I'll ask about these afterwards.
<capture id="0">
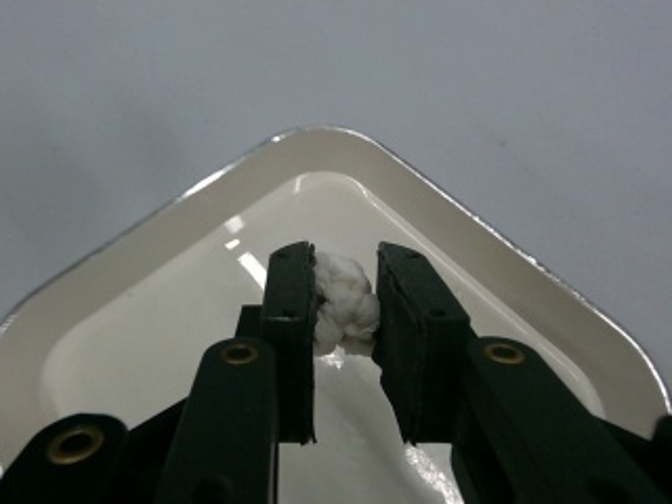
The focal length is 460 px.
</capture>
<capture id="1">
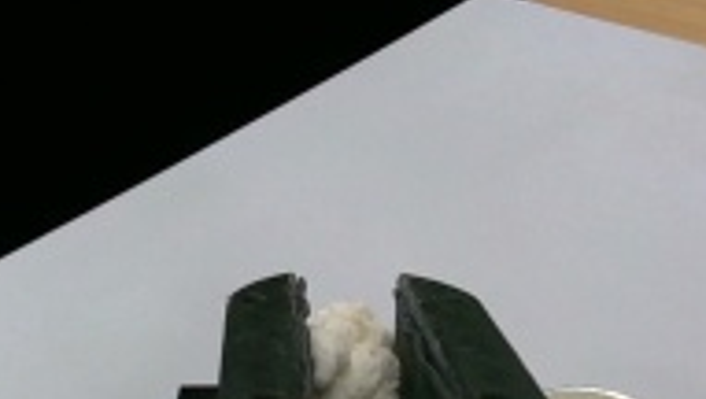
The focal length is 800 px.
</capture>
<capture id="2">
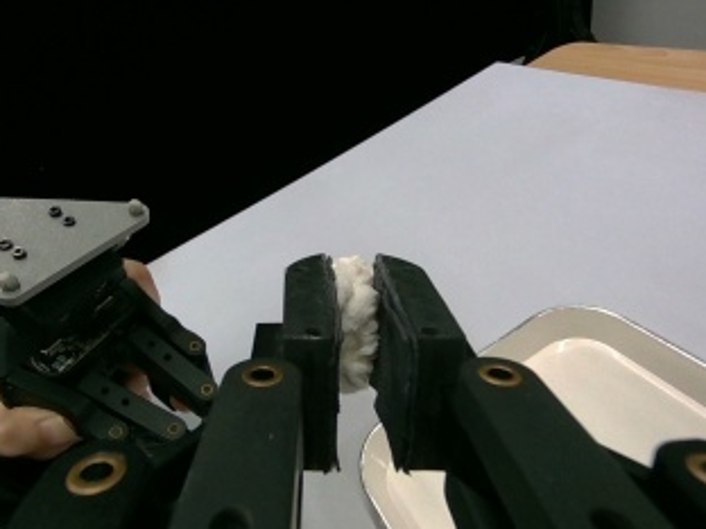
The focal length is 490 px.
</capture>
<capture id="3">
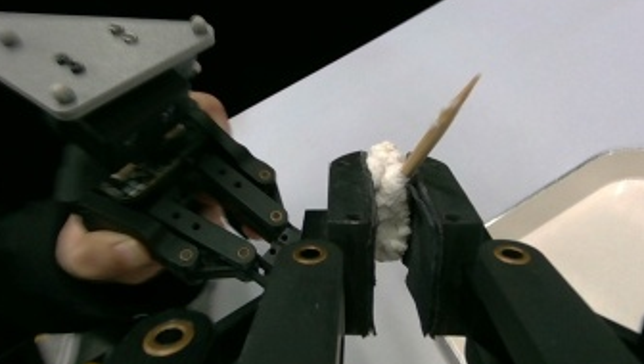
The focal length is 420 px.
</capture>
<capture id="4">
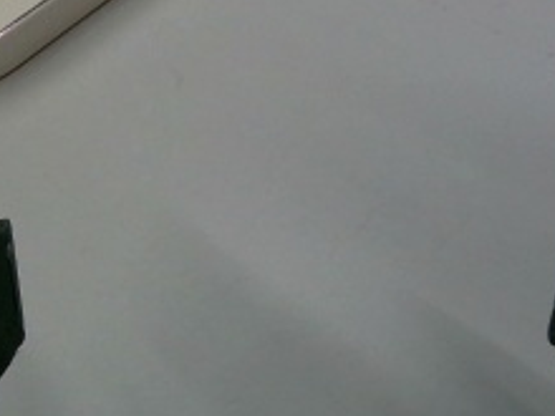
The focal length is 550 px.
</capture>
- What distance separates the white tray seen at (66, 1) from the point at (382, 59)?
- 10.7 cm.
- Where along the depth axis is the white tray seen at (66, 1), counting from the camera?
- 18.0 cm.
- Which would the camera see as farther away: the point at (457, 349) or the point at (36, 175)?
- The point at (36, 175).
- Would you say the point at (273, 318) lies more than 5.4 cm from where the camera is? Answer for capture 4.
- Yes.
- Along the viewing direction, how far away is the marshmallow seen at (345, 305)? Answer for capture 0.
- 9.1 cm.
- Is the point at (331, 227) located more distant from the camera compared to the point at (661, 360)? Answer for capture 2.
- Yes.
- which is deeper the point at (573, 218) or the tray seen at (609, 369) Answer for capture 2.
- The point at (573, 218).
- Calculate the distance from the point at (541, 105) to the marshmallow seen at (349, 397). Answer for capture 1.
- 41.5 cm.
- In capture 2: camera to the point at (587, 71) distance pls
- 56.3 cm.
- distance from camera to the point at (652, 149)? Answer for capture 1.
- 42.0 cm.
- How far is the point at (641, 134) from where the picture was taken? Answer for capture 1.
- 43.3 cm.
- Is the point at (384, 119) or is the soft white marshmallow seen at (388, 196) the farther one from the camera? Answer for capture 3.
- The point at (384, 119).
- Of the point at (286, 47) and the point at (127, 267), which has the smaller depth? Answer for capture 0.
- The point at (127, 267).
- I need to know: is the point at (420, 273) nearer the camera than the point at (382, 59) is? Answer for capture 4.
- Yes.
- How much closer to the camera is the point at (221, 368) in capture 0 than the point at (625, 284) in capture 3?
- 12.0 cm.
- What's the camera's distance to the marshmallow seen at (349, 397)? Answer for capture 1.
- 9.2 cm.
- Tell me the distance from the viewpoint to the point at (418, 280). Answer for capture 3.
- 8.7 cm.
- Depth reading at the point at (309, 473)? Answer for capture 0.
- 12.4 cm.
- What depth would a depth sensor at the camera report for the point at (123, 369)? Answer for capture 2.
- 20.4 cm.
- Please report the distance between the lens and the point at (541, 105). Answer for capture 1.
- 48.6 cm.
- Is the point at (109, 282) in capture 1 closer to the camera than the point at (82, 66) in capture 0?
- No.
